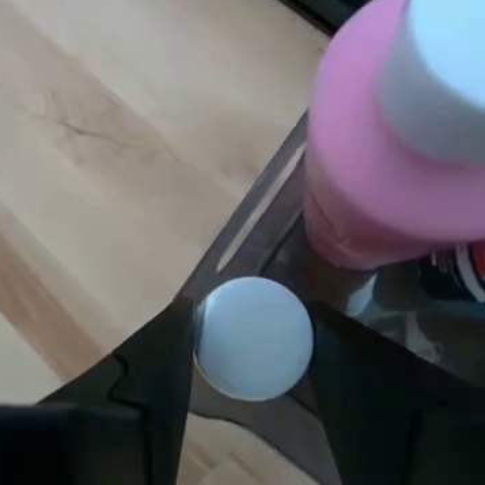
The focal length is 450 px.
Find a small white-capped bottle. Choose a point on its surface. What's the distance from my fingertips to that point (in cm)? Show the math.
Where the fingertips would meet: at (254, 317), depth ~ 10.9 cm
Small white-capped bottle: at (252, 337), depth ~ 9.8 cm
Forward = object depth - fingertip depth = 9.8 - 10.9 = -1.1 cm
Right of the fingertips ~ -0.2 cm
Down from the fingertips ~ 0.3 cm
Total distance = sqrt(forward**2 + right**2 + down**2) = sqrt((-1.1)**2 + (-0.2)**2 + 0.3**2) = 1.2 cm
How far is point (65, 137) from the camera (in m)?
0.245
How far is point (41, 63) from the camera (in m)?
0.253
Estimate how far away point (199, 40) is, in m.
0.237
